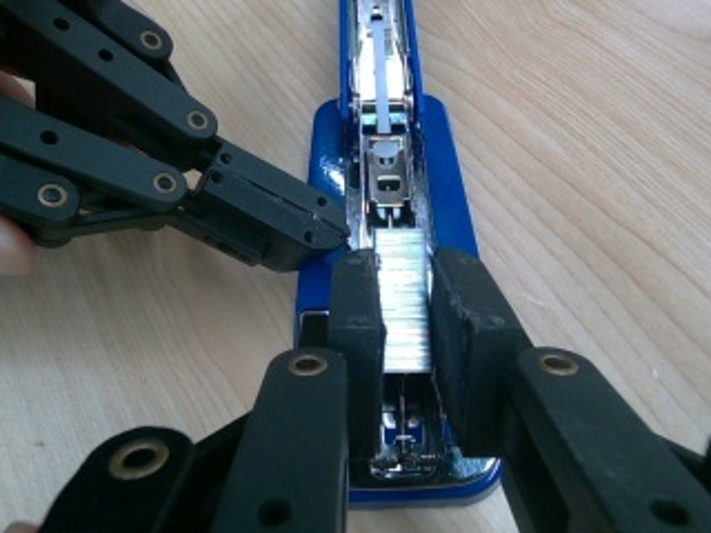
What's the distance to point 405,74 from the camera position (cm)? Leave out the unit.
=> 15.1
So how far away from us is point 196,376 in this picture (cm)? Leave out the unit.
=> 14.4
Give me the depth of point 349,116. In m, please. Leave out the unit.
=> 0.148
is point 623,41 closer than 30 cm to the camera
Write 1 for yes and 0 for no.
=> 1
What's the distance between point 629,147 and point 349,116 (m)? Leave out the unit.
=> 0.105
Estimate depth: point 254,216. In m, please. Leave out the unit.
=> 0.117
